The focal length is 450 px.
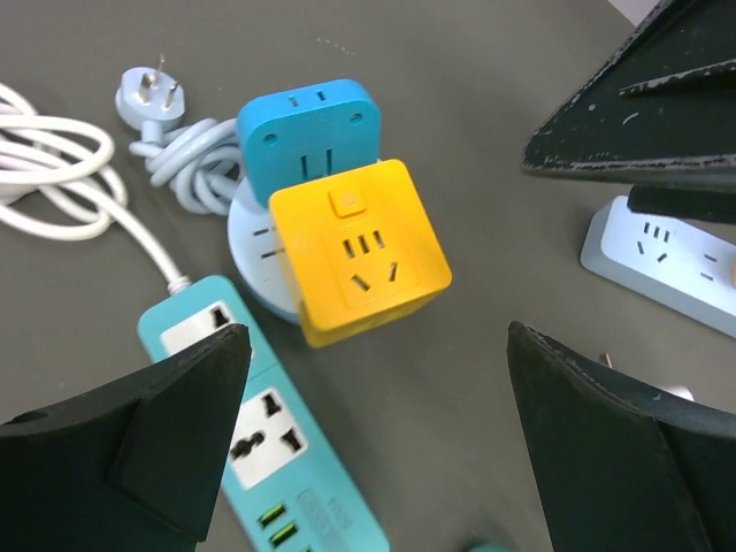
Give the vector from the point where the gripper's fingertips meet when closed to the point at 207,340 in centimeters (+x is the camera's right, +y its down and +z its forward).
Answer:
(-4.7, -0.1, -2.4)

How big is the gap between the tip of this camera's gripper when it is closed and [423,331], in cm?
11.4

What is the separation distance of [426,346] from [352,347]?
0.04 metres

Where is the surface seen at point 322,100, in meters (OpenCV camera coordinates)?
(-0.022, -0.076, 0.193)

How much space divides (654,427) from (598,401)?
1.7cm

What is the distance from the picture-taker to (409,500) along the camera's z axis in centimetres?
23.3

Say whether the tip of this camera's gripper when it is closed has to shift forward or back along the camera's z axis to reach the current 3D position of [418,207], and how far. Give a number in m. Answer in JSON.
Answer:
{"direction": "forward", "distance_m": 0.035}

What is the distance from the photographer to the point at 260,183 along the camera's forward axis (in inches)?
8.33

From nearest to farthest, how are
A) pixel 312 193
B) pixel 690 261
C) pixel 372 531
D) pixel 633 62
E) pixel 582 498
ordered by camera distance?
pixel 582 498 < pixel 633 62 < pixel 312 193 < pixel 372 531 < pixel 690 261

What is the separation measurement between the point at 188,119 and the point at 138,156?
3.8 cm

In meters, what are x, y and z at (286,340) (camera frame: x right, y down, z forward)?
(-0.048, 0.035, 0.248)

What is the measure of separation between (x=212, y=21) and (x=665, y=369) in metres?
0.37

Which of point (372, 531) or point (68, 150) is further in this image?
point (68, 150)

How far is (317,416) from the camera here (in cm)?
23.9

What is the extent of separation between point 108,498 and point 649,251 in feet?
0.92

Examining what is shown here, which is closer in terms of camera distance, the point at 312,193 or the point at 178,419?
the point at 178,419

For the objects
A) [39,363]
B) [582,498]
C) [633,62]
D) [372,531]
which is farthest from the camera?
[39,363]

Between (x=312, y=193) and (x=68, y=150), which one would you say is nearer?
(x=312, y=193)

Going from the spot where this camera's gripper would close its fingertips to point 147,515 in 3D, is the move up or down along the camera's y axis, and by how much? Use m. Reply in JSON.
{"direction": "down", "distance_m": 0.027}

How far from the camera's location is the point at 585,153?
0.429 feet

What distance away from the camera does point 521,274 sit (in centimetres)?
27.6

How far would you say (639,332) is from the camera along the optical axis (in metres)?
0.27

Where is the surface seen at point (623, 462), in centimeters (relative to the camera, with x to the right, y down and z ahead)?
(4.4, 3.2, 7.7)

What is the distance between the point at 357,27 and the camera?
316 mm

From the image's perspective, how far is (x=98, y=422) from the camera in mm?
71

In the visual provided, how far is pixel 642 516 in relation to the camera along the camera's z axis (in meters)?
0.07

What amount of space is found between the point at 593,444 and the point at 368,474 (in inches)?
6.62
